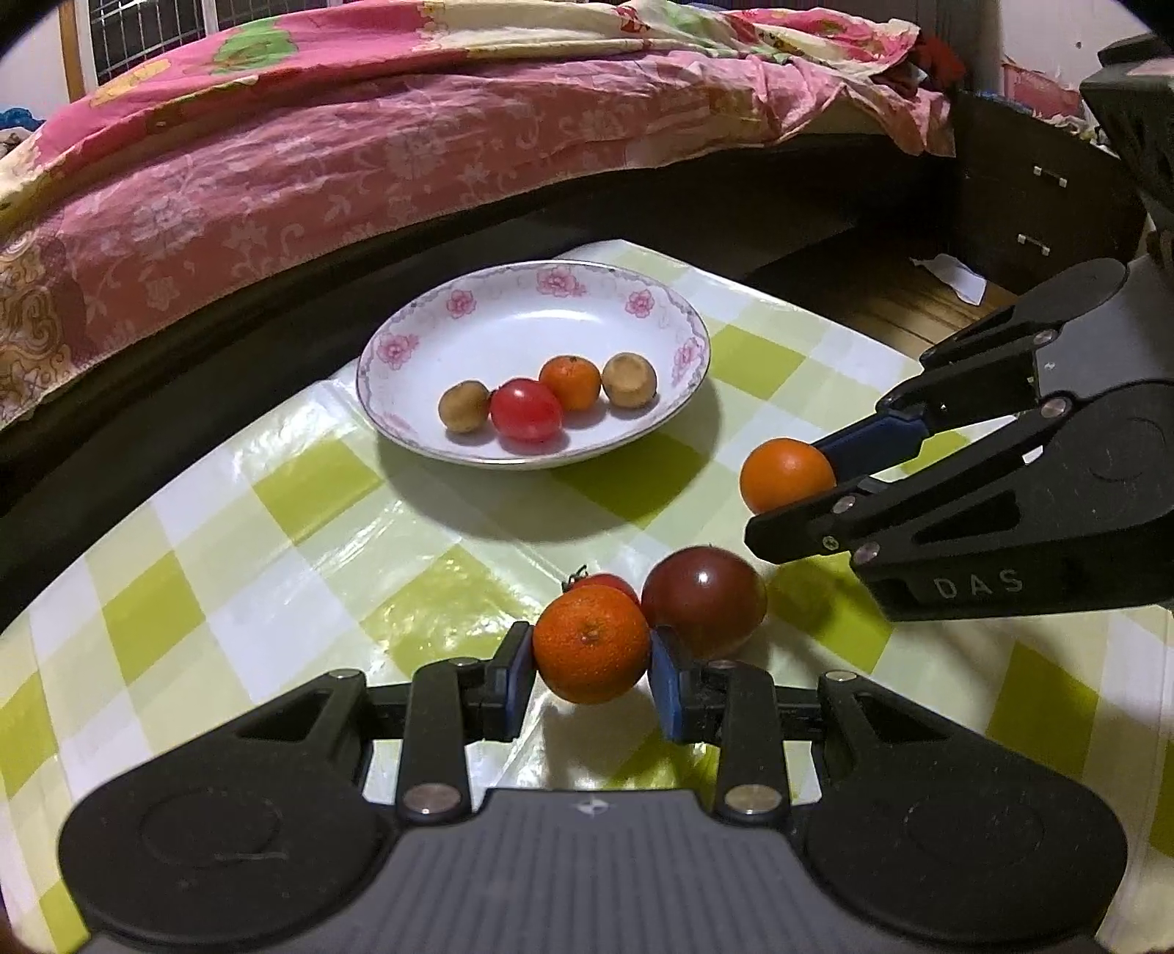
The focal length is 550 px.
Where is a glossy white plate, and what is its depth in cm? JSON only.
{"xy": [491, 326], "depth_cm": 32.4}
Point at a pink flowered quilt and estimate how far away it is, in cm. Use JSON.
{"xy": [263, 147], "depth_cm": 22.9}
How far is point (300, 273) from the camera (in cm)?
27.9
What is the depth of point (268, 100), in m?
0.226
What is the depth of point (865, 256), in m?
1.085
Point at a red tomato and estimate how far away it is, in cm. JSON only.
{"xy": [523, 409], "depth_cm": 24.6}
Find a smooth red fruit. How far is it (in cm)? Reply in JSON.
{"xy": [703, 591], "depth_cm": 17.2}
